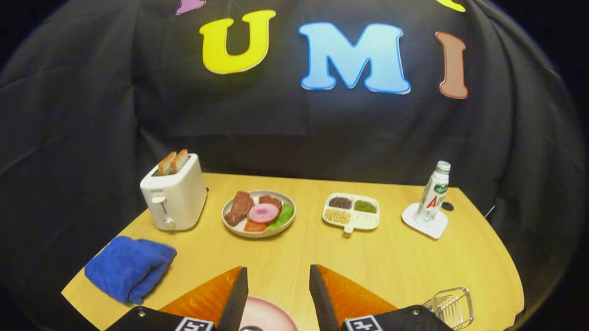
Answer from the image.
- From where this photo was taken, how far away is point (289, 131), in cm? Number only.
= 71.5
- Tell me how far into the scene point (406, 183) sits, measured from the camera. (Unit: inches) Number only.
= 28.7
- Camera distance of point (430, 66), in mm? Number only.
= 545
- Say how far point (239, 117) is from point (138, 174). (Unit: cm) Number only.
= 61.3
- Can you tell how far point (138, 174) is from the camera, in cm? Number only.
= 82.1
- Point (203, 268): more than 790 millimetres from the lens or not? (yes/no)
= no
